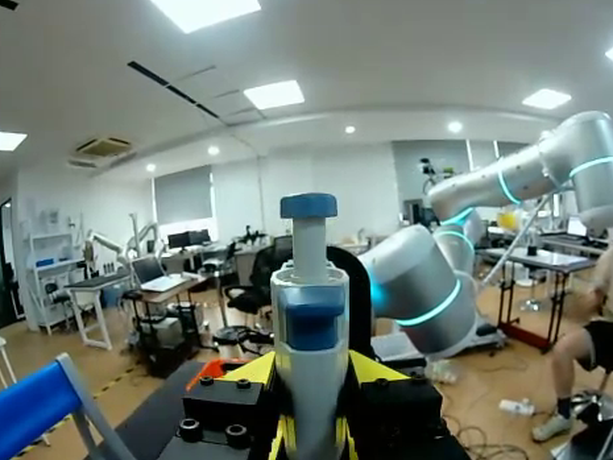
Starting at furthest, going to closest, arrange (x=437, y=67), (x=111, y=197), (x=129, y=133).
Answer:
1. (x=111, y=197)
2. (x=129, y=133)
3. (x=437, y=67)

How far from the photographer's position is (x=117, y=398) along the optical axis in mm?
1480

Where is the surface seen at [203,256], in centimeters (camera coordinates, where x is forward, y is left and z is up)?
(527.2, 203.6, -50.4)

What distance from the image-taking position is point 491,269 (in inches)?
162.57

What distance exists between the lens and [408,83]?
279.7cm

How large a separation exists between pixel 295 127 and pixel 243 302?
2.80 m

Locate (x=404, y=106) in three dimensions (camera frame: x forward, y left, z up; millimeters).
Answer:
(3479, -1347, 1751)

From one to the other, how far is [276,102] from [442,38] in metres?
1.99

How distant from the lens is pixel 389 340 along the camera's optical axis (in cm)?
179.5

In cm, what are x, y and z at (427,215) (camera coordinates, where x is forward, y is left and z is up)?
(491.6, -227.2, 29.5)

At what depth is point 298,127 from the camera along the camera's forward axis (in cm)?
400.4

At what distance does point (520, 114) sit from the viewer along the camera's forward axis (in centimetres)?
315.7

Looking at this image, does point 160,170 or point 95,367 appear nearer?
point 95,367

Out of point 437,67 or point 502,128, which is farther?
point 502,128

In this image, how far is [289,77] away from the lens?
2.58 metres

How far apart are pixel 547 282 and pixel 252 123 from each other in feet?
14.80

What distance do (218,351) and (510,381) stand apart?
8.158 feet

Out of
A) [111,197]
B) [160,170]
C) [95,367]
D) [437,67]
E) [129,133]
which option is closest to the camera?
[95,367]

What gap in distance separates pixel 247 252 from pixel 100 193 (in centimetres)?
334.6

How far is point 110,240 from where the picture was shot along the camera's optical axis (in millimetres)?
2316

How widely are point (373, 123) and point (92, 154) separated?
14.543ft

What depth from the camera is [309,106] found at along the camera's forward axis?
11.455ft
